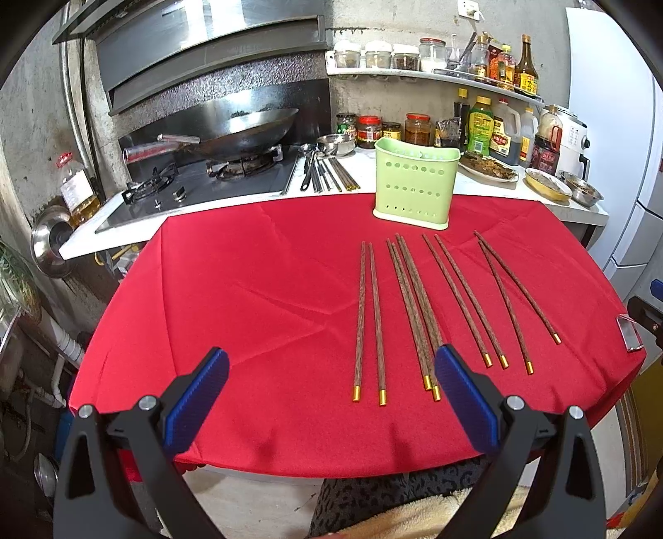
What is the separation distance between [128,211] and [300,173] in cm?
59.3

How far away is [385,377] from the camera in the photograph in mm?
246

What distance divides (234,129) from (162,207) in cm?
36.4

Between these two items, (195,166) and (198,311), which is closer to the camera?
(198,311)

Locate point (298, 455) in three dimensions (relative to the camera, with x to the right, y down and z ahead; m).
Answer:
(-0.029, 0.162, 0.194)

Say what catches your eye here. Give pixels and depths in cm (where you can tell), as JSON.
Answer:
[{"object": "red tablecloth", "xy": [256, 299], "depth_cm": 33.5}, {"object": "gas hob", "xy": [195, 182], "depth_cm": 68.3}, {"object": "large steel wok", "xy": [245, 128]}, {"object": "pale green perforated utensil holder", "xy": [415, 182], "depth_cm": 38.3}]

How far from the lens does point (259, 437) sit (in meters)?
0.207

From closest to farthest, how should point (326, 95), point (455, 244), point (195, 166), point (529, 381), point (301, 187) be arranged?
point (529, 381) → point (455, 244) → point (301, 187) → point (326, 95) → point (195, 166)

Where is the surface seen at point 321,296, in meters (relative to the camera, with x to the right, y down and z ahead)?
(-0.012, 0.023, 0.332)

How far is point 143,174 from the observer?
33.79 inches

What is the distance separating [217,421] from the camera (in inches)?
8.51

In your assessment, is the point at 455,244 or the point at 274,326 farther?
the point at 455,244

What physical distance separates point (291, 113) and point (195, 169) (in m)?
0.415

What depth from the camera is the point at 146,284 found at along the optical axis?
371mm

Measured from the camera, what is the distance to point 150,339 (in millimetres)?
289

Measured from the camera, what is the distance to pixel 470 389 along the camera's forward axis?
0.076m

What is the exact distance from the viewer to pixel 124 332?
0.296 metres

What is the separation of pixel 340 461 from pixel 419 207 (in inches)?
15.49
